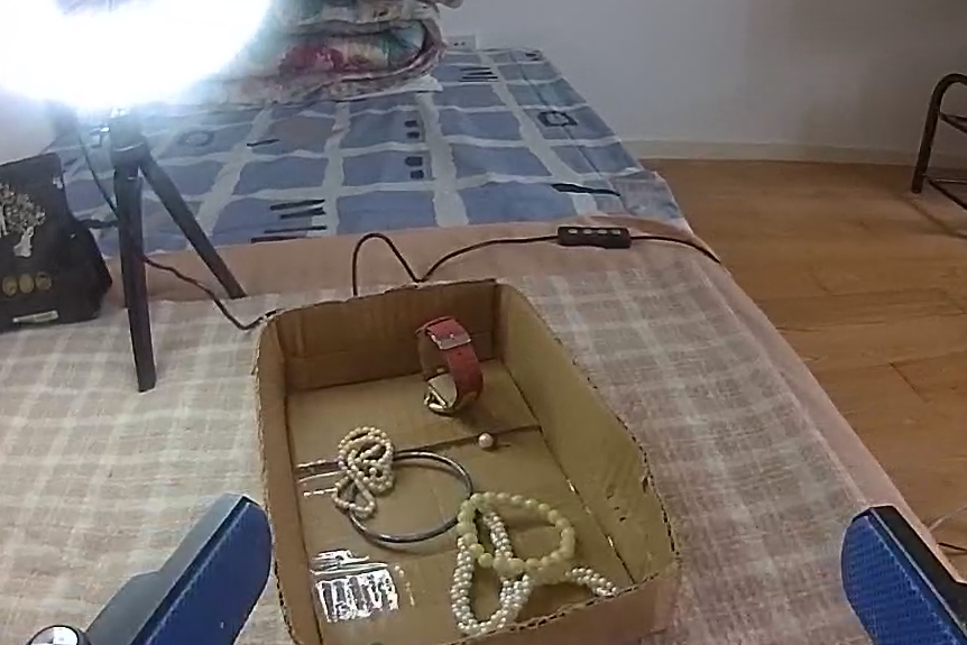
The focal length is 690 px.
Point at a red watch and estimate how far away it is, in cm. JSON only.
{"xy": [454, 368], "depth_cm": 39.8}
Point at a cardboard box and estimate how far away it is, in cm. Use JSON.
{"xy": [367, 616], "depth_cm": 29.5}
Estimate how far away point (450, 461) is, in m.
0.387
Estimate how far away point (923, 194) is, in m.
1.767
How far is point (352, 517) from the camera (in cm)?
34.6
